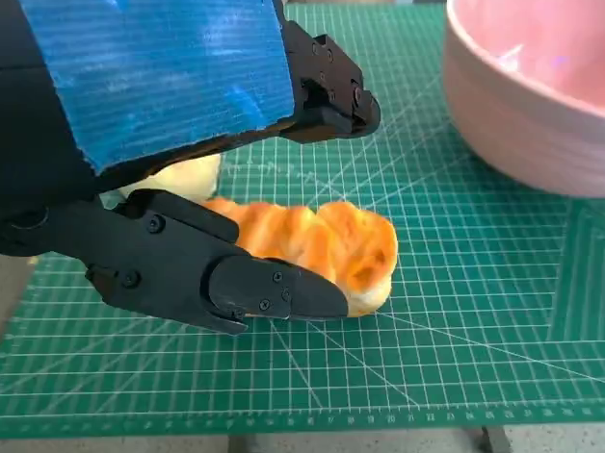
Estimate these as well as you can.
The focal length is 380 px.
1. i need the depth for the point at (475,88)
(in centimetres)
20.6
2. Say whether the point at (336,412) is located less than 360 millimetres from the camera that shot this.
yes
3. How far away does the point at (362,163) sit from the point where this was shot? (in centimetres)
27.6
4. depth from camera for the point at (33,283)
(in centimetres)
21.5
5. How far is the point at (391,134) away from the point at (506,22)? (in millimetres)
120
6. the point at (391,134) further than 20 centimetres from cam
yes
